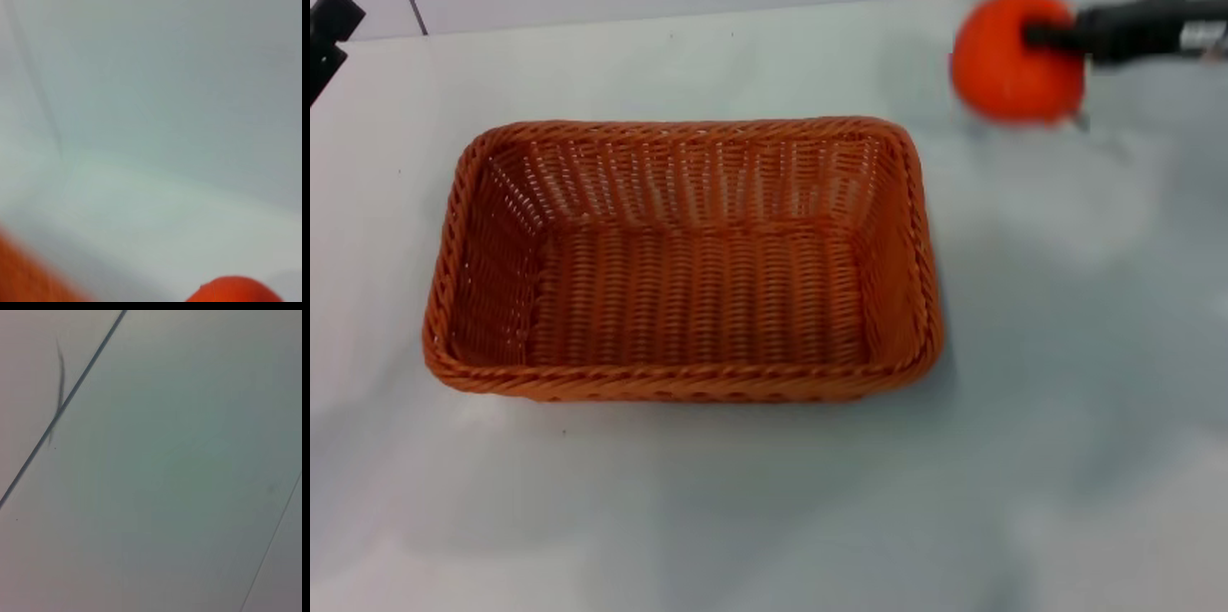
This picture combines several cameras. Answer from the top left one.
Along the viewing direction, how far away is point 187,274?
Maybe 411 millimetres.
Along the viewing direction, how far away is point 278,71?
Maybe 359 millimetres.
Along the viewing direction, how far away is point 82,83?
Maybe 530 millimetres.
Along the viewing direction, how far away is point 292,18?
Maybe 327 millimetres.
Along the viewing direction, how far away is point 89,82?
Maybe 520 millimetres.
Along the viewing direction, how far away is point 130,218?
Maybe 490 millimetres.
